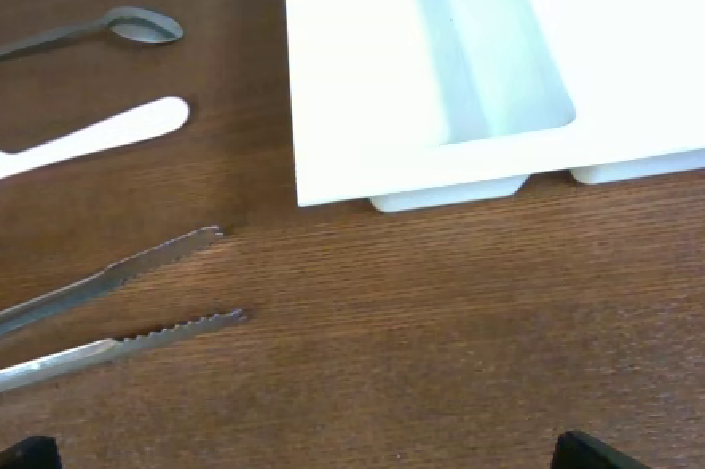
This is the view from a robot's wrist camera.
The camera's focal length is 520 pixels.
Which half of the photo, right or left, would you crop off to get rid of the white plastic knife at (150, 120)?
left

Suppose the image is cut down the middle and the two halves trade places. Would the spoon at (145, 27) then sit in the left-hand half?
no

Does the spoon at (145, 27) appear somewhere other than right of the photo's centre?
yes

